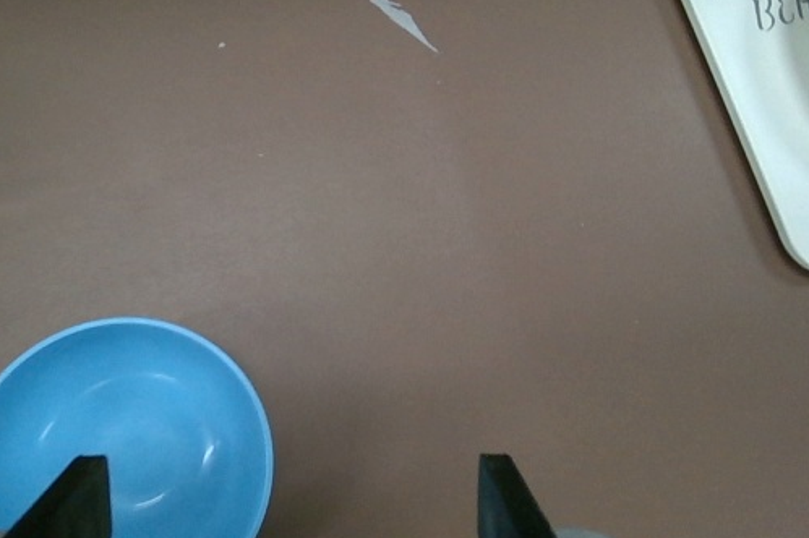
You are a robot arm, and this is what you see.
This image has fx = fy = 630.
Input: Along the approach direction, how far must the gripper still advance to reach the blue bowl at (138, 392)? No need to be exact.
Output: approx. 14cm
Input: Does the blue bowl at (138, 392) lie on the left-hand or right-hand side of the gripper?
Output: left
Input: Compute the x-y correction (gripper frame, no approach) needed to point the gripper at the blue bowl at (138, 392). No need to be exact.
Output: left by 9cm, down by 3cm
